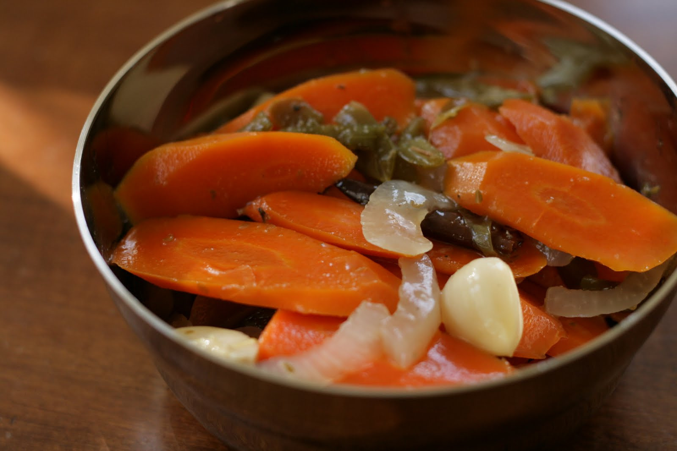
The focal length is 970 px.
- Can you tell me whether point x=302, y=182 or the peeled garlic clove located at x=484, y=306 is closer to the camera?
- the peeled garlic clove located at x=484, y=306
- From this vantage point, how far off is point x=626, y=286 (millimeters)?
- ~200 millimeters
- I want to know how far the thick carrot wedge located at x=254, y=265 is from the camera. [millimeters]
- ~191 millimeters
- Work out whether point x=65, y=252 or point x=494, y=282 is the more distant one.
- point x=65, y=252
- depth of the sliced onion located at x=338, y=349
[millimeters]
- ~173 millimeters
